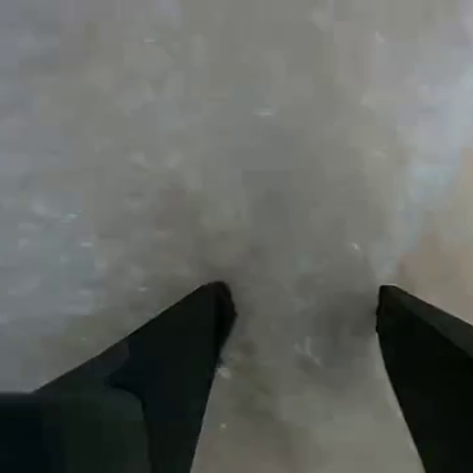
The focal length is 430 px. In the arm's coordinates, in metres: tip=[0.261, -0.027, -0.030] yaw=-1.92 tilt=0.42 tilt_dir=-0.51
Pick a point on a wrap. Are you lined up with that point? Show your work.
Wrap: pixel (284, 197)
Where the gripper would land: (312, 310)
Gap right in the image ≈ -0.008 m
Gap up in the image ≈ 0.028 m
Image right, in the arm's axes = (cos(yaw), sin(yaw)) = (cos(-1.92), sin(-1.92)) = (-0.342, -0.940)
Image up, in the arm's axes = (-sin(yaw), cos(yaw)) = (0.940, -0.342)
Move = gap right × image right + gap up × image up = -0.008 × (-0.342, -0.940) + 0.028 × (0.940, -0.342) = (0.029, -0.002) m
Goal = tip + move = (0.261, -0.027) + (0.029, -0.002) = (0.290, -0.029) m
Distance to move = √(0.029² + (-0.002)²) = 0.029 m
Lined up (within 0.02 m)? 0.029 ≥ 0.02, so no
